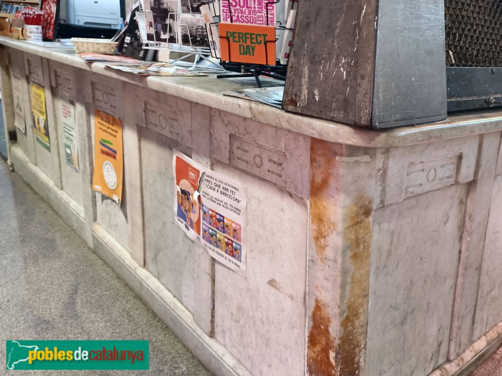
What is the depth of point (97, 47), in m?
1.818
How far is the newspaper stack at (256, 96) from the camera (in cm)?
94.9
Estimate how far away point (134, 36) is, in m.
1.804
